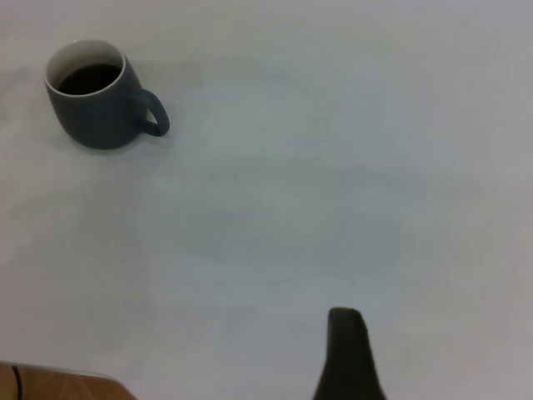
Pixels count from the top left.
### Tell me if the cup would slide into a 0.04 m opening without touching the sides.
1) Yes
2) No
2

